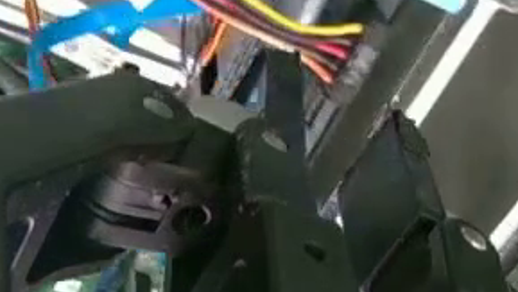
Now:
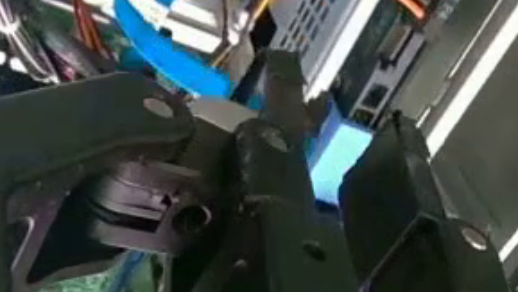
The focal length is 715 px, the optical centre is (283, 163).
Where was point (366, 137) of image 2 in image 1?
hidden
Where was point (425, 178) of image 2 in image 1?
on the gripper
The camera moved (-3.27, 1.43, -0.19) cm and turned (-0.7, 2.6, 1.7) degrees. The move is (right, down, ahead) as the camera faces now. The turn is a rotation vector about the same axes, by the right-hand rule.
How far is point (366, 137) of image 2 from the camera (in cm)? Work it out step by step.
Same point in image 1: hidden, so can't triangulate
Estimated depth ≈ 20.5 cm
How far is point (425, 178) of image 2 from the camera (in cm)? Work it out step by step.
Same point in image 1: it moves with the camera, so can't triangulate
Estimated depth ≈ 13.9 cm
